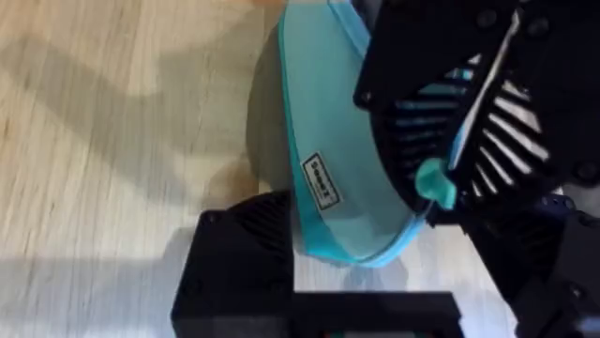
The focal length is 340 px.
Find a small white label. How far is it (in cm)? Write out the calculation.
Location: (323, 189)
Endpoints: (309, 159), (331, 206)
Apparent size = sqrt((331 - 309)^2 + (206 - 159)^2) = 52 px
Physical size: about 3.6 cm
Distance from the camera = focal length * physical size / apparent size = 340 * 3.6 / 52 = 23.5 cm
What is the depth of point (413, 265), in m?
0.28
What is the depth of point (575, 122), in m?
0.13
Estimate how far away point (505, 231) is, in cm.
13.6
